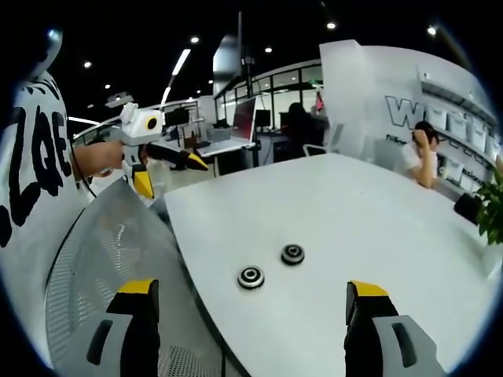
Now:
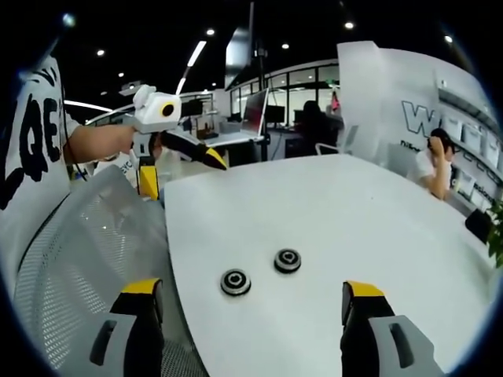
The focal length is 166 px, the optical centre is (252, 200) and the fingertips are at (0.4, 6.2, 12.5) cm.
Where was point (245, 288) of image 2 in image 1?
[260, 281]
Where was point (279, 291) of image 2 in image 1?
[288, 282]
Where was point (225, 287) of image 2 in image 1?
[242, 281]
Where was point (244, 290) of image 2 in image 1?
[259, 283]
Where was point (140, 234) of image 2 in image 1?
[153, 242]
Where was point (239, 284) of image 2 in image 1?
[254, 279]
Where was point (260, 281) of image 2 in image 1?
[271, 274]
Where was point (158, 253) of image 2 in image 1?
[171, 259]
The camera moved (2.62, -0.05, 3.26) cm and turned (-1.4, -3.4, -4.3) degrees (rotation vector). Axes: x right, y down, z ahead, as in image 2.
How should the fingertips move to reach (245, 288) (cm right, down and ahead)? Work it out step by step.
In image 1: (260, 281)
Lens distortion: small
Without the rotation = (260, 281) rotated by (1.4, 3.4, 4.3) degrees = (264, 277)
Disparity in x = 264 - 245 = 19 px
Pixels from centre = 264 - 252 = 12 px
Depth = (focal length × move right - pixels from centre × move ahead) / disparity = (166 × 2.62 - 12 × 3.26) / 19 = (434.92 - 39.12) / 19 = 395.8 / 19 = 20.8 cm
Right of the camera ≈ -1.0 cm
Down from the camera ≈ 12.2 cm
From the fingertips = (right, down, depth) - fingertips = (-1.0, 12.2, 20.8) - (0.4, 6.2, 12.5) = (-1.4, 6.0, 8.3) cm
Would closing now pinch that exact spot? no
